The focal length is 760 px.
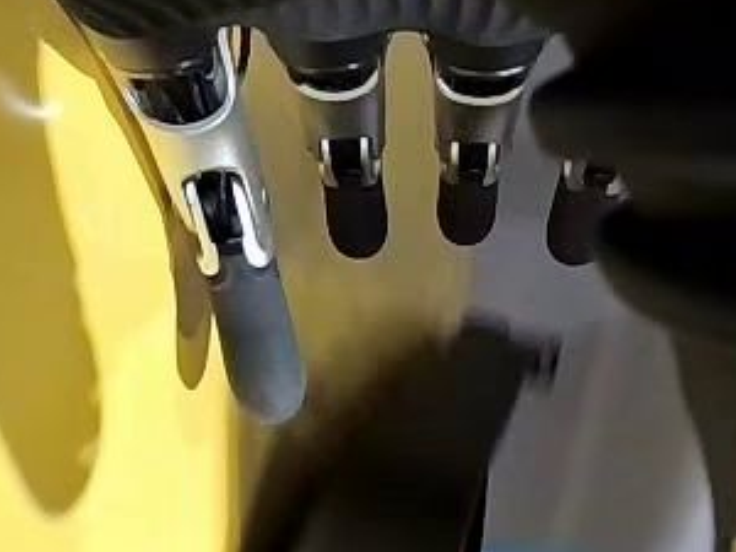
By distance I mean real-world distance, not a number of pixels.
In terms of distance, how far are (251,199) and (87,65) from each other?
3.2 centimetres

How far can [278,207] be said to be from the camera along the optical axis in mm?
207

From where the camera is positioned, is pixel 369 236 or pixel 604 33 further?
pixel 369 236

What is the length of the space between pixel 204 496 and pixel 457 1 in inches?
5.12

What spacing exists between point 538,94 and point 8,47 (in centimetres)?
7.9

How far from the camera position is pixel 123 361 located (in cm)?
14.6

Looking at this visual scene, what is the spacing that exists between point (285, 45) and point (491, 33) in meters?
0.037

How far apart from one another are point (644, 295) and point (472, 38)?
0.052m

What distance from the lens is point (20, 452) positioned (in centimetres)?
12.3

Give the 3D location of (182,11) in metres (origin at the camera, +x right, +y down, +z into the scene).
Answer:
(-0.021, -0.029, 0.094)

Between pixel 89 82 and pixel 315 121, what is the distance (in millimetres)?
42

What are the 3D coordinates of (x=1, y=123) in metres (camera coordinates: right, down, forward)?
(-0.050, -0.020, 0.113)

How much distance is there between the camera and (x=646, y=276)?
0.063 metres

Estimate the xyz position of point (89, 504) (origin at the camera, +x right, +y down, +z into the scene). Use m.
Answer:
(-0.052, 0.043, 0.141)

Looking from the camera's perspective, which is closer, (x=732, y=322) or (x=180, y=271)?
(x=732, y=322)

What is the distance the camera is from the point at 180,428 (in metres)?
0.168

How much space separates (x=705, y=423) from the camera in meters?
0.067

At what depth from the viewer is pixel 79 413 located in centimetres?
13.5

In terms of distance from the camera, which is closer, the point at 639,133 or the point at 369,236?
the point at 639,133

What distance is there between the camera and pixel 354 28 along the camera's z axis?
9.8cm

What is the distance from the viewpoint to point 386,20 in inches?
3.75
